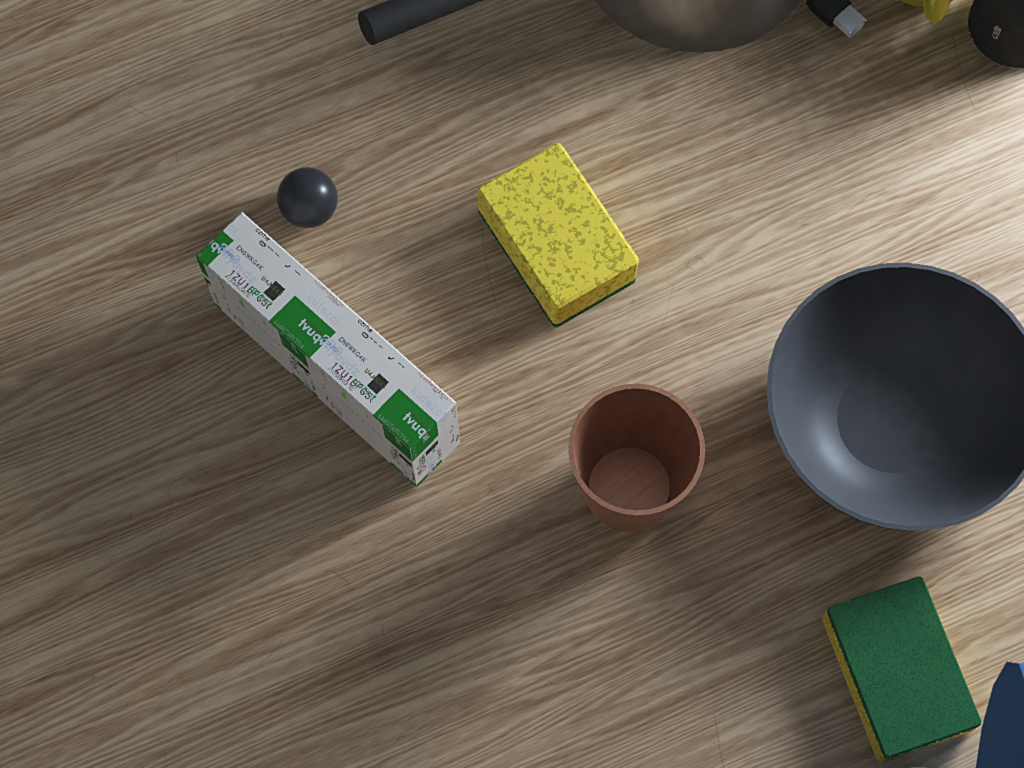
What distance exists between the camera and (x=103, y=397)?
132.7 cm

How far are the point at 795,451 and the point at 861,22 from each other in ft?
1.025

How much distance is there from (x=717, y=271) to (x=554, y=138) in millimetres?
143

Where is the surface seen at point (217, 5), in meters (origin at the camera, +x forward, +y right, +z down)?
(1.413, -0.201, -0.259)

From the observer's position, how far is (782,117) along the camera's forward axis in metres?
1.386

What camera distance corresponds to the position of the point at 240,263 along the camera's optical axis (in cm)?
126.2

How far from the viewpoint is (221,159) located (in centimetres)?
137.8

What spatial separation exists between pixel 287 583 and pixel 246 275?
0.637 ft

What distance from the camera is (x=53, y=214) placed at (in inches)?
53.79

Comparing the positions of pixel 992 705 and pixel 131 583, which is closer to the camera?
pixel 992 705

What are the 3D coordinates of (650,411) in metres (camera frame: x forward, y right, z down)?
(1.259, 0.084, 0.017)

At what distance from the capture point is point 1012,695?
30.60 inches

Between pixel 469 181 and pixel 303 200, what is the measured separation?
0.380ft

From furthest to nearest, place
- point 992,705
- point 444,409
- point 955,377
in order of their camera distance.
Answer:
1. point 955,377
2. point 444,409
3. point 992,705

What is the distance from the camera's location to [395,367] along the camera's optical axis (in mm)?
1241

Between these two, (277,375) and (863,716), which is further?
(277,375)

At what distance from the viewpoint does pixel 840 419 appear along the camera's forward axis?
1.317 metres
